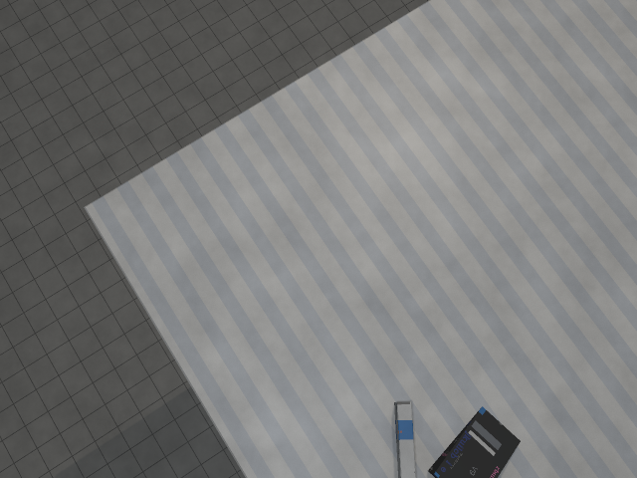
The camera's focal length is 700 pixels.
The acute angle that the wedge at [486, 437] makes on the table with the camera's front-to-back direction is 44°.
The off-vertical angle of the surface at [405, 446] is 89°.
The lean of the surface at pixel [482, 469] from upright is 64°.
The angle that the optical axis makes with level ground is 75°.
